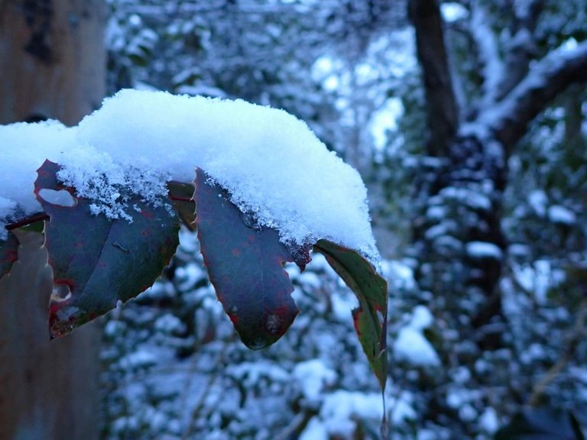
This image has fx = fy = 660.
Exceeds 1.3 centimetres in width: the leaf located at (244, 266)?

Yep

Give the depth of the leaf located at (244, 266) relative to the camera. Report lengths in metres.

0.21 metres

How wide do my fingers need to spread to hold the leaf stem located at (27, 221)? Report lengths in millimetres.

2 millimetres

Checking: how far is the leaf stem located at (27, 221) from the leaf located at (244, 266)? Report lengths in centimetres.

7 centimetres

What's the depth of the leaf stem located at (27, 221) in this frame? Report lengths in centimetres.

21 centimetres

